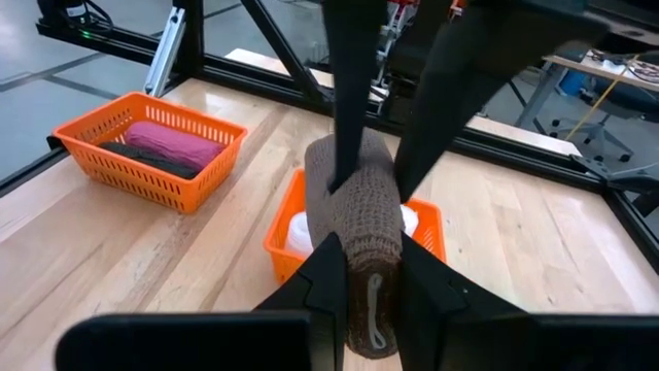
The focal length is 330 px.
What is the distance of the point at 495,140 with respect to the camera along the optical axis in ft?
1.886

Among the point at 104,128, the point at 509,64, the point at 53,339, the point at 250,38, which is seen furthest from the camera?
the point at 250,38

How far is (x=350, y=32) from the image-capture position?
94 mm

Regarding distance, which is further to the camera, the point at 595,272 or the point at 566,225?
the point at 566,225

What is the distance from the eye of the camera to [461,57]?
0.098 metres

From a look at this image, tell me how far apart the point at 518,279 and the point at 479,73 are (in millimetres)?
333

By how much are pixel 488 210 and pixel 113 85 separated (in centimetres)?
230.8

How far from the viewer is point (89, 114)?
339mm

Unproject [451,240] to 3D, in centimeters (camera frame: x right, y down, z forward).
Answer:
(14.0, 5.9, 38.6)

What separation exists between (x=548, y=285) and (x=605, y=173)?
0.311m

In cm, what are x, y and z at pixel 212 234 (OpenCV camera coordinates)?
(-11.4, 4.4, 32.4)

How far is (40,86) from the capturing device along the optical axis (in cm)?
186.5

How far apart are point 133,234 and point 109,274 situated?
4.4 centimetres

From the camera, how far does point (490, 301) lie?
6.2cm

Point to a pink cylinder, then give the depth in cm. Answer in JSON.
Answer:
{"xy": [170, 139], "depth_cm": 36.9}

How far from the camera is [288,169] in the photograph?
1.401 feet

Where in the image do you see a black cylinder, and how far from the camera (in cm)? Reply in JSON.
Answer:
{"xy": [155, 158], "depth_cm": 34.9}

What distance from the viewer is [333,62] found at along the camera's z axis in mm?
98

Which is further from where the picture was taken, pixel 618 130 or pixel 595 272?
pixel 618 130
